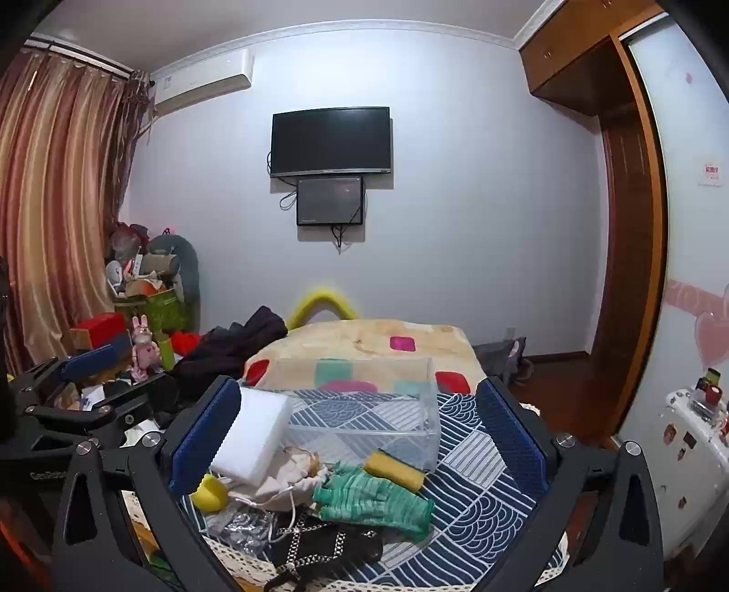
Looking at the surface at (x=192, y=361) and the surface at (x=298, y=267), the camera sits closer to the surface at (x=192, y=361).
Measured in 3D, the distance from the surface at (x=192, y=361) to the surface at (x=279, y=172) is 4 feet.
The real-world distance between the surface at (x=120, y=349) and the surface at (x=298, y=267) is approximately 4 feet.
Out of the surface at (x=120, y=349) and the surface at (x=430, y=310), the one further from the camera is the surface at (x=430, y=310).
